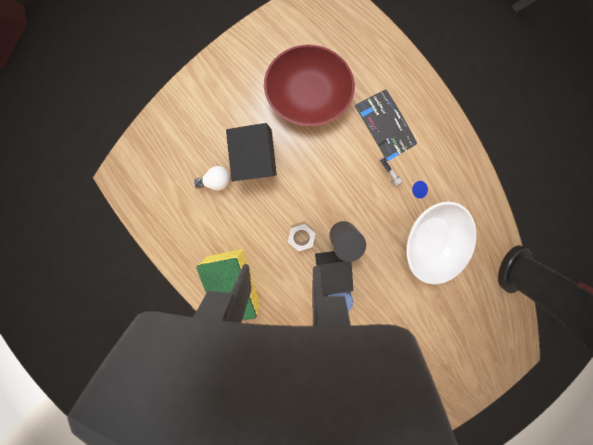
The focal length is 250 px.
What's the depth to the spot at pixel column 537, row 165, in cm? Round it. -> 86 cm or so.
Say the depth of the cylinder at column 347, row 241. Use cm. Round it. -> Close to 28 cm.
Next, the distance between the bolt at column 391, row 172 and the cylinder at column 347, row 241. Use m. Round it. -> They're about 0.11 m apart.
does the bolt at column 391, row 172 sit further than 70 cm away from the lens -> No
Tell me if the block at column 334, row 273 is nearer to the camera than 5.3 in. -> No
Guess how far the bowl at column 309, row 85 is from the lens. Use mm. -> It's roughly 283 mm from the lens.
